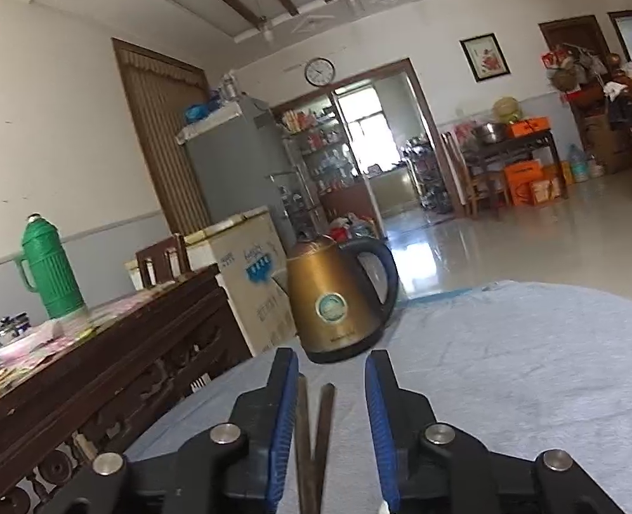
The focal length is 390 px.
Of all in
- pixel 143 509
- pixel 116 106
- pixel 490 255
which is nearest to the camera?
pixel 143 509

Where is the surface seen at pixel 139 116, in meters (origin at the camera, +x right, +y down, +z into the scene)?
(-1.289, -1.016, 2.507)

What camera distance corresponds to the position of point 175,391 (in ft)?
2.533

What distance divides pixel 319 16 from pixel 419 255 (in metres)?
2.747

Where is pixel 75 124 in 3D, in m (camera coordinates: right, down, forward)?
(-1.405, -0.768, 1.866)

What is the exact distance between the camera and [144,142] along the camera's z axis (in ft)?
8.270

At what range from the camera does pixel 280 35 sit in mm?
3842

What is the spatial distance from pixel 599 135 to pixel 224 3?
4.188 m

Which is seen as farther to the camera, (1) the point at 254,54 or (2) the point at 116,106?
(1) the point at 254,54

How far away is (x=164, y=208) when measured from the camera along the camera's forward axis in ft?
8.450

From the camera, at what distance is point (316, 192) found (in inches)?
172.82

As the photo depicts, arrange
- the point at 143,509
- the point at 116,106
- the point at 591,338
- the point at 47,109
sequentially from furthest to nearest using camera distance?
the point at 116,106 > the point at 47,109 > the point at 591,338 > the point at 143,509

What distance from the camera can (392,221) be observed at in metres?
4.778

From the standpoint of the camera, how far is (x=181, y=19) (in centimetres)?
272.2

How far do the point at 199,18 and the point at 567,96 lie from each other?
161.37 inches

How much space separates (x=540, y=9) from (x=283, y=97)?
3.418m

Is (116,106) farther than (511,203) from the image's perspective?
No

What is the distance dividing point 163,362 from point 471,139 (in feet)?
12.538

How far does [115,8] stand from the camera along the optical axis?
2.115 meters

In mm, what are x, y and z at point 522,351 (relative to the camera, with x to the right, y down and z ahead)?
(281, 129, 469)

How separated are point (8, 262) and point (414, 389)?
1650 millimetres

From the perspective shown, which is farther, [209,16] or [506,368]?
[209,16]

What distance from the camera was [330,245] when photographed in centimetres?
67.5
